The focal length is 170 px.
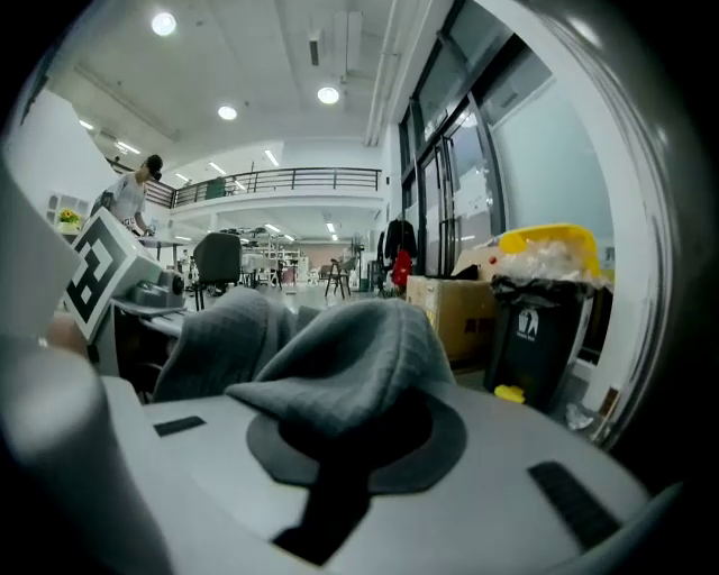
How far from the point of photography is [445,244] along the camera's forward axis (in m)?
2.015

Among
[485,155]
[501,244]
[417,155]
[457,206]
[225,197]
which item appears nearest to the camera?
[501,244]

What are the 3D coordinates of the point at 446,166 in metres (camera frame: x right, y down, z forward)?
(1.176, -1.585, 1.815)

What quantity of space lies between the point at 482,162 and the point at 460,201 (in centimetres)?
52.7

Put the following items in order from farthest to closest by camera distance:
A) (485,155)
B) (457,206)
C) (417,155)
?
1. (417,155)
2. (457,206)
3. (485,155)

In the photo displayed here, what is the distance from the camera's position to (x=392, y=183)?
11.957 feet

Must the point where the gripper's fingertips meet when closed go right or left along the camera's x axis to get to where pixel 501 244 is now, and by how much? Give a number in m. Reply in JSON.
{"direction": "right", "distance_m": 0.631}

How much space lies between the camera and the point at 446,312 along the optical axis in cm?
70.6

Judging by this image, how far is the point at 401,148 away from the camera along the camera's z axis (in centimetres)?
357.0

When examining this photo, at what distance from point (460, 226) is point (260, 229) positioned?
4.999m

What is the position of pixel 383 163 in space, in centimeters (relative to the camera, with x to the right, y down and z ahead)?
(75.7, -360.5, 429.2)

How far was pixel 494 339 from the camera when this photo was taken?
1.926 feet

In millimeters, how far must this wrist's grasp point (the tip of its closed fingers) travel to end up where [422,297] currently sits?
827

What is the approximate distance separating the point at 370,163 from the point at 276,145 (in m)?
3.151

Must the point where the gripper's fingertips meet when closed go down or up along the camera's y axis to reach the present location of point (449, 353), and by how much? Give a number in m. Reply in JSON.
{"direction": "down", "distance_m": 0.271}

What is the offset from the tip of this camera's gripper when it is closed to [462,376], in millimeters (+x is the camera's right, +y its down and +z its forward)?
(533, 405, 606)

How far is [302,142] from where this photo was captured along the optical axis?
4.379 meters

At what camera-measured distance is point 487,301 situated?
0.700 meters

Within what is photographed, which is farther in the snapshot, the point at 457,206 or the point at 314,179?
the point at 314,179

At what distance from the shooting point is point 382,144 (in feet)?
14.365

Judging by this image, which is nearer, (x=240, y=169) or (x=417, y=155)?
(x=417, y=155)

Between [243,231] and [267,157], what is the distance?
263.0 cm

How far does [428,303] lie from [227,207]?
6.074m

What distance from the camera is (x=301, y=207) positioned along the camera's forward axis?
4551 mm

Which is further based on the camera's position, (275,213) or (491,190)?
(275,213)

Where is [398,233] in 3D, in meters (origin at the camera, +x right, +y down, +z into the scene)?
(0.685, -0.901, 2.751)

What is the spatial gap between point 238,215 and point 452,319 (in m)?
6.263
